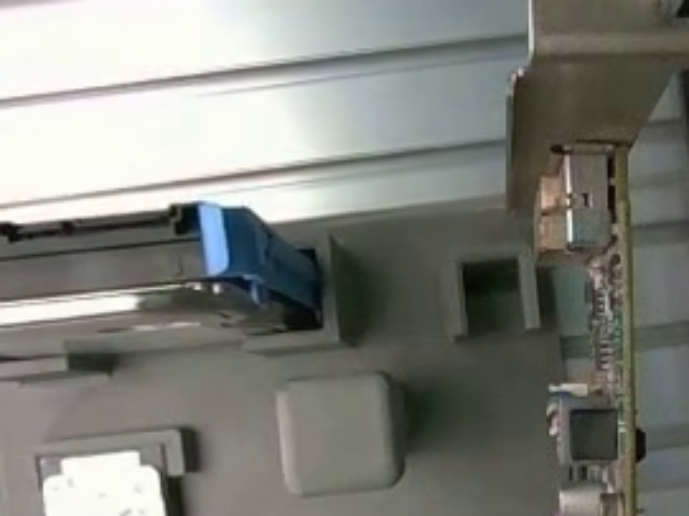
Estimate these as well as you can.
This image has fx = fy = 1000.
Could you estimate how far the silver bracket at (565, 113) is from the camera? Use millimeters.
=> Maybe 146 mm.
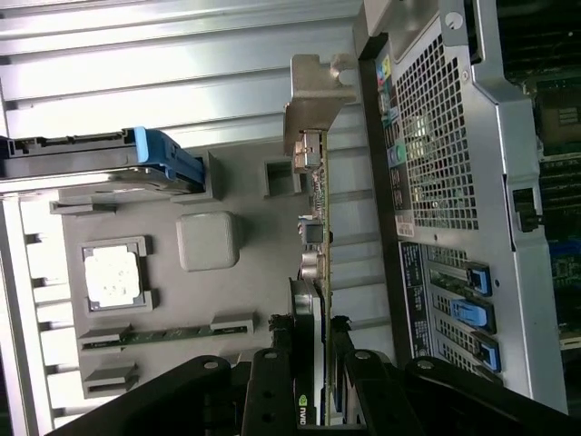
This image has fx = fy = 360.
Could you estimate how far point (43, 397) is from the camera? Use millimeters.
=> Maybe 323 mm.
